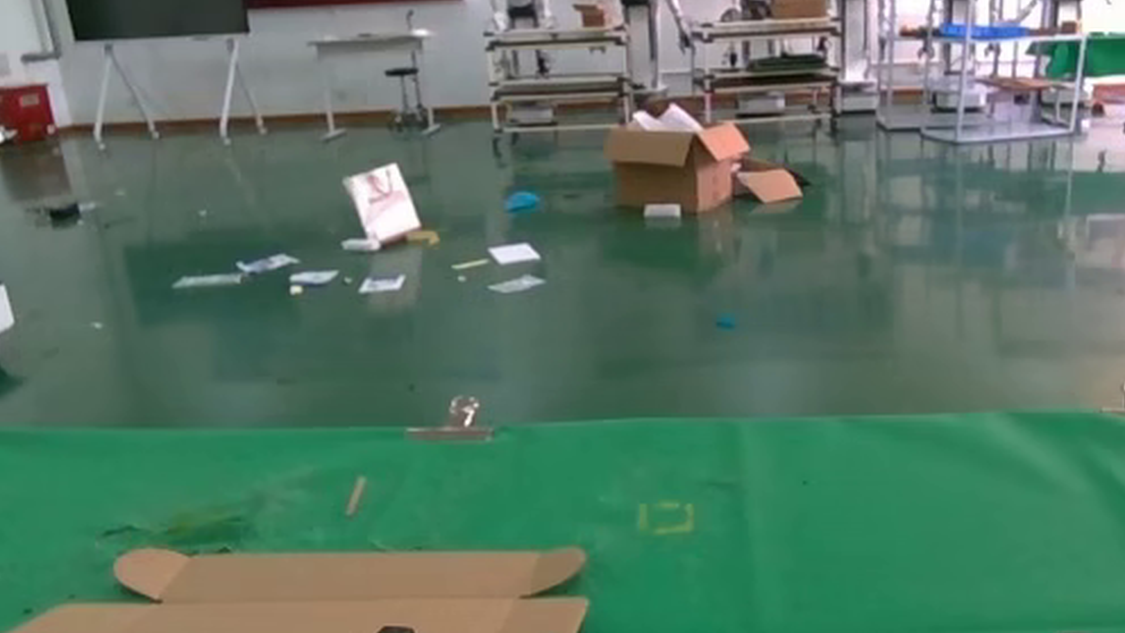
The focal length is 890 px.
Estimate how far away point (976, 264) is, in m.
3.82
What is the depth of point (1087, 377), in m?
2.77
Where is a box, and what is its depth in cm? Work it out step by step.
Position in the image: (663, 166)
Endpoints: (613, 170), (731, 167)
Size in the image = √((731 - 613)² + (170 - 167)²) = 118 px
True size ≈ 57.5 cm
Distance = focal length × true size / size in the image = 890 × 57.5 / 118 = 433.7 cm
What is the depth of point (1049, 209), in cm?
470.1
